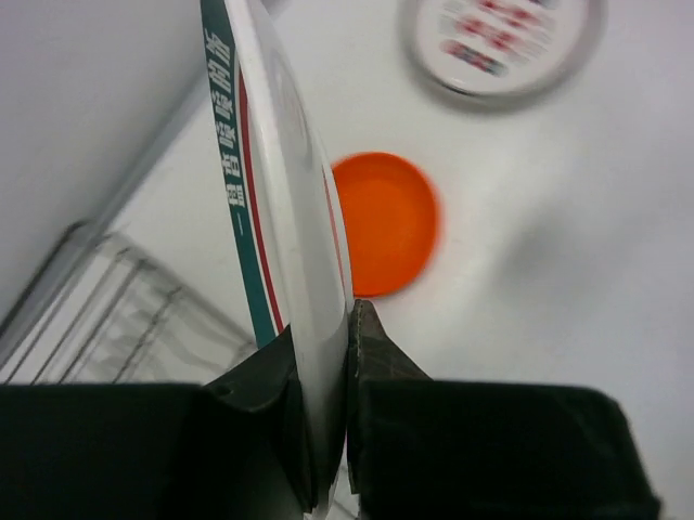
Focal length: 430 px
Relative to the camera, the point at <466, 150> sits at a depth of 0.451 m.
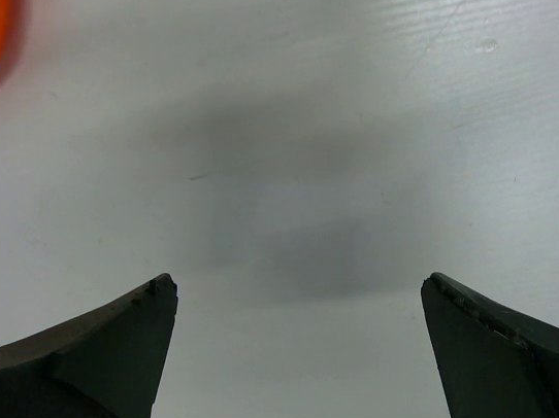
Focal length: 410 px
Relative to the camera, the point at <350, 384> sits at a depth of 0.260 m.
